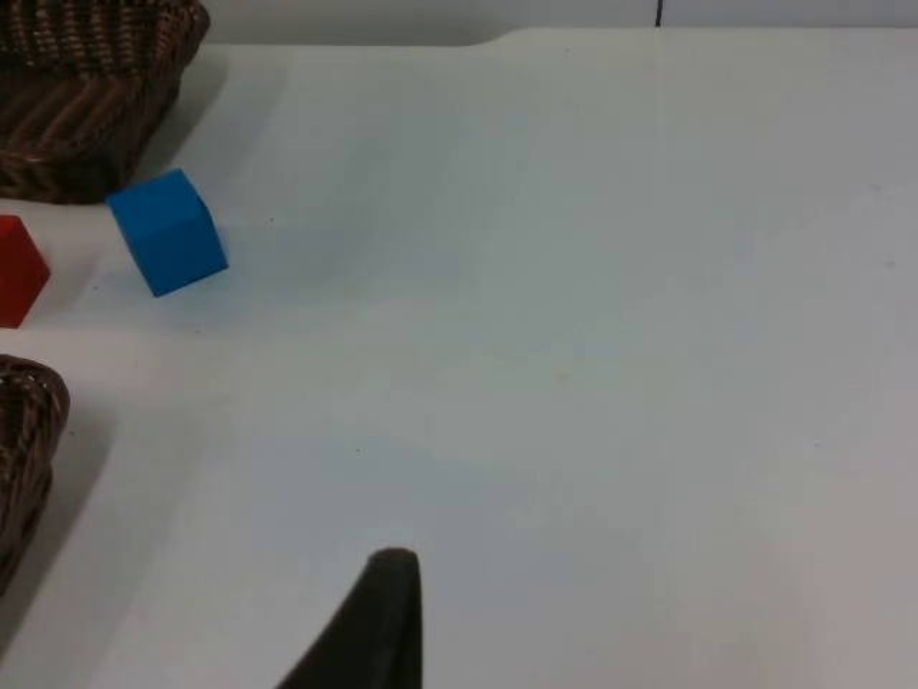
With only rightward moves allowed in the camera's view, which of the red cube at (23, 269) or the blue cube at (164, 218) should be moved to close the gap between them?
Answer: the red cube
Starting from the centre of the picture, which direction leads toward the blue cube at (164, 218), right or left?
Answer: left
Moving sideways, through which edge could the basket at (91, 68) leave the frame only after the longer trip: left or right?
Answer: right
